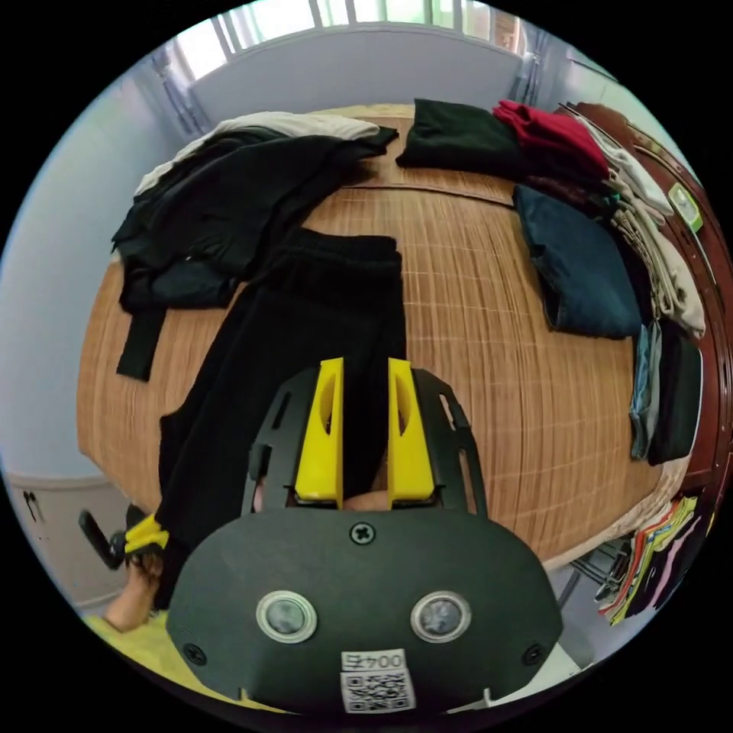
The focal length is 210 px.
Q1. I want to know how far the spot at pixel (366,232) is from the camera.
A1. About 36.8 centimeters.

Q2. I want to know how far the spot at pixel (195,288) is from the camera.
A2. About 33.1 centimeters.

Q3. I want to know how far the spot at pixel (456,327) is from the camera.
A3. About 32.1 centimeters.

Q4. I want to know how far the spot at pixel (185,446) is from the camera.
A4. About 26.4 centimeters.

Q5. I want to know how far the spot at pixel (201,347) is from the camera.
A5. About 34.5 centimeters.

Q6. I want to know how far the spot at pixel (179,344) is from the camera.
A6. About 35.2 centimeters.

